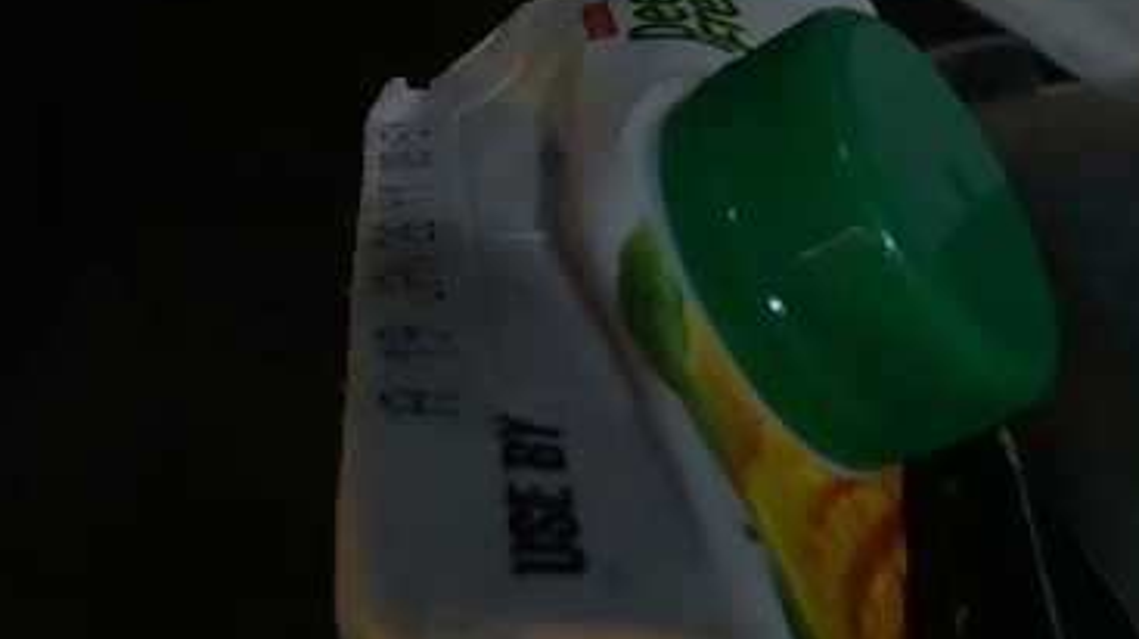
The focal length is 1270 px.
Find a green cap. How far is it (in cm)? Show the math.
Position in the image: (851, 237)
Edges: (750, 57), (963, 436)
Span in pixels = sqrt((963 - 750)^2 + (436 - 57)^2) = 435 px
Physical span: about 2.4 cm
Depth = focal length * physical span / span in pixels = 1270 * 2.4 / 435 = 7.0 cm
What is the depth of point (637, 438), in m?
0.065
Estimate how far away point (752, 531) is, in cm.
6.5
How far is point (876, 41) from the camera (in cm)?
7.4
